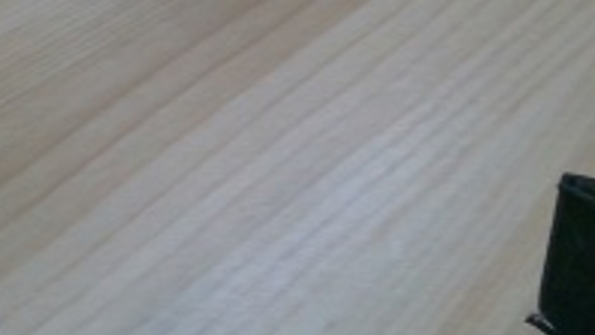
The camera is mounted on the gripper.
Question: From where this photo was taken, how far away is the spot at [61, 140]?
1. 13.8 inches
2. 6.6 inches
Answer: 2

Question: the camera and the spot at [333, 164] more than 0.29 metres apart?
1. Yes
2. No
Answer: 2

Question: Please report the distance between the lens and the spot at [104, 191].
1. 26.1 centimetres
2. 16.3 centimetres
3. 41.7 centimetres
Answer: 2

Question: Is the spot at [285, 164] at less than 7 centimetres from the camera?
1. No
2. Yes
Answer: 1

